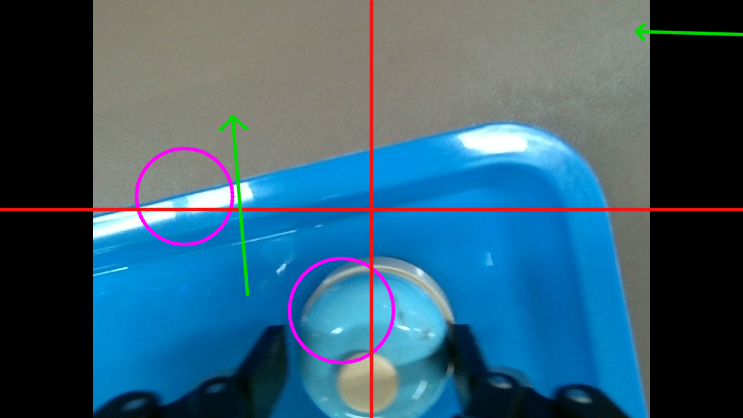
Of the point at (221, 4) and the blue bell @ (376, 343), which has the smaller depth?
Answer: The closer one is the blue bell @ (376, 343).
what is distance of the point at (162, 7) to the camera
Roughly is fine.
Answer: That's 18 centimetres.
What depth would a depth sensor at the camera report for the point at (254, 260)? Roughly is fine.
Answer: Close to 18 centimetres.
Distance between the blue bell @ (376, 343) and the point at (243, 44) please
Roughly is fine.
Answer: Close to 14 centimetres.
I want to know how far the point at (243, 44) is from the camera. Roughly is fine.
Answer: The depth is 17 centimetres.
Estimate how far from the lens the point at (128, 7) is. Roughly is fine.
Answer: Close to 18 centimetres.
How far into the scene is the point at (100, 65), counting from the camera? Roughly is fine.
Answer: Approximately 18 centimetres.
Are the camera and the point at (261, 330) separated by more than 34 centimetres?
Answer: No
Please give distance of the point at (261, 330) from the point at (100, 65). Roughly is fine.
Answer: I'd say 14 centimetres.
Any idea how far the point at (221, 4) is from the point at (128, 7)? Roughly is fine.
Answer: That's roughly 4 centimetres.
